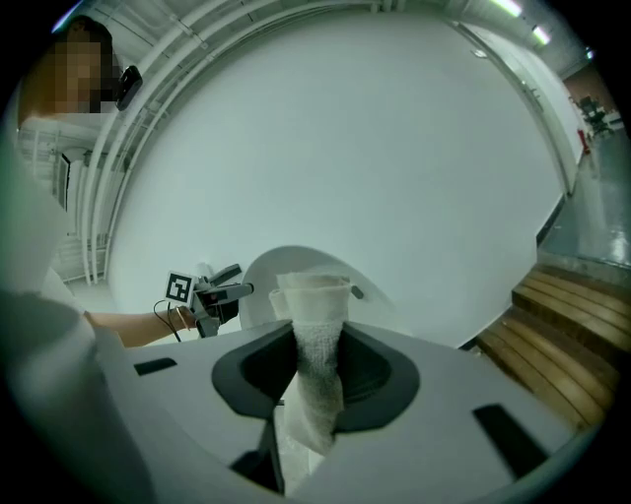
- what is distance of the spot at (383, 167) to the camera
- 527 mm.
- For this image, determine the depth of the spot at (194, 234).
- About 724 mm.
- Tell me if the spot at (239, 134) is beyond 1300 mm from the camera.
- no
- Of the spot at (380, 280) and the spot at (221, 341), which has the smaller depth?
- The spot at (221, 341).
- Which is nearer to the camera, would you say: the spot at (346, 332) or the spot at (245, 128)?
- That's the spot at (346, 332).
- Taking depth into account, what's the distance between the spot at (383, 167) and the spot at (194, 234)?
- About 1025 mm, straight-line.
